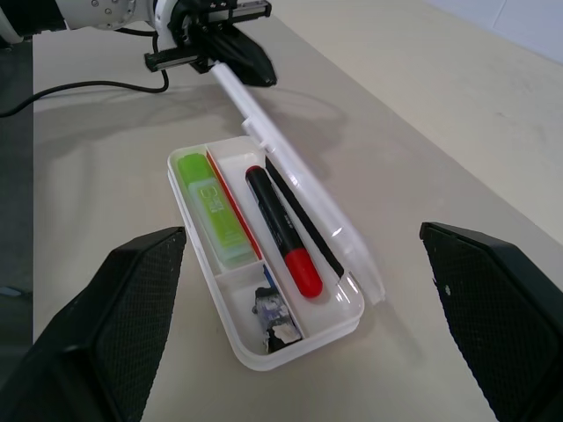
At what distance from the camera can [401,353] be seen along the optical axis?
0.221 meters

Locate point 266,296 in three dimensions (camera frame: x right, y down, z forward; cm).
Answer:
(-0.7, 5.7, 23.0)

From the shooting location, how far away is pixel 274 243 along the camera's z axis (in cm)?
27.0

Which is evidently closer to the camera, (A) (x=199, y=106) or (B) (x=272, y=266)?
(B) (x=272, y=266)

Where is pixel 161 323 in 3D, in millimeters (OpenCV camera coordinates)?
(-27, 27, 82)

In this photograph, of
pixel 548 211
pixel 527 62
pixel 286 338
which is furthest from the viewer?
pixel 527 62

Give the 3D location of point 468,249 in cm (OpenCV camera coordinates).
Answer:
(4.4, 0.9, 7.8)

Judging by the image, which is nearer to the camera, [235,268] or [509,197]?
[235,268]

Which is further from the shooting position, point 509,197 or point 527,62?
point 527,62

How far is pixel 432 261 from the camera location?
0.316 ft

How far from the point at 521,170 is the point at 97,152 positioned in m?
0.439

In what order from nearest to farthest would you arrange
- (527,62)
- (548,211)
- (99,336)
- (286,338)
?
(99,336)
(286,338)
(548,211)
(527,62)

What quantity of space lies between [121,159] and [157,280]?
0.277 meters

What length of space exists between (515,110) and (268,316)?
450 millimetres

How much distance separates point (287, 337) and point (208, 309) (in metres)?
0.065

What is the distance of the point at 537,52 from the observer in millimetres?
589

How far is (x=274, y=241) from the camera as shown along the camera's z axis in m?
0.268

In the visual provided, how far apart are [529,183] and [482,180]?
0.052 metres

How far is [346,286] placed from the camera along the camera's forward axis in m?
0.241

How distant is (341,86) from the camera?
45.6cm

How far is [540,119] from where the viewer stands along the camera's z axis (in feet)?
1.479

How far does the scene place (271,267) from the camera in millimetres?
258

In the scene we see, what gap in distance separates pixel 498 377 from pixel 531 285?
0.79 inches
